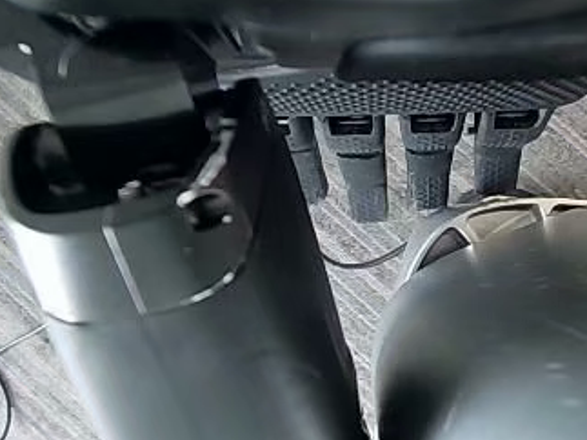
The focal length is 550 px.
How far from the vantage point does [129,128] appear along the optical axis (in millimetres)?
64

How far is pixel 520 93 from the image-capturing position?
9.9 centimetres

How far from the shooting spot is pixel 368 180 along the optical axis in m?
0.194

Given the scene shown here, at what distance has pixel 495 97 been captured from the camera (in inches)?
4.08

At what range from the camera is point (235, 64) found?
6.4cm

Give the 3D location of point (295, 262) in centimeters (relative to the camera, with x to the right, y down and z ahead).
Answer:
(0.0, 0.6, 7.1)

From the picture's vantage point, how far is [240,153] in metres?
0.064

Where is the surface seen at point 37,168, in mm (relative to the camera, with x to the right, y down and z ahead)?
(-28, -6, 66)

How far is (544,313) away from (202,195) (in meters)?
0.075

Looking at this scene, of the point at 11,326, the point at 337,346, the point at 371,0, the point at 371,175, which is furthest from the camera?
the point at 11,326

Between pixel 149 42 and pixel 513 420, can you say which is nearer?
pixel 149 42

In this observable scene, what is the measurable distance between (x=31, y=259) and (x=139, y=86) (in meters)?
0.021

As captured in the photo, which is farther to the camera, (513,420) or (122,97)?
(513,420)

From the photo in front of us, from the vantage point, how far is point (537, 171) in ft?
1.925

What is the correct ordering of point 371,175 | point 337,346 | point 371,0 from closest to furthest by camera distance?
point 371,0
point 337,346
point 371,175

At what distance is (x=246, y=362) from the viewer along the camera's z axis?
66mm

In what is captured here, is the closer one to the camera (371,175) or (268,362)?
(268,362)

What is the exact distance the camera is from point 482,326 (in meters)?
0.108

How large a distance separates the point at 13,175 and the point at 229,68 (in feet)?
0.086

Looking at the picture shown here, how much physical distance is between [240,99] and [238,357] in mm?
31

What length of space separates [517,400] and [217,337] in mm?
56

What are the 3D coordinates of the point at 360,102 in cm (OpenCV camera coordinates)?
(1.2, -2.1, 9.8)
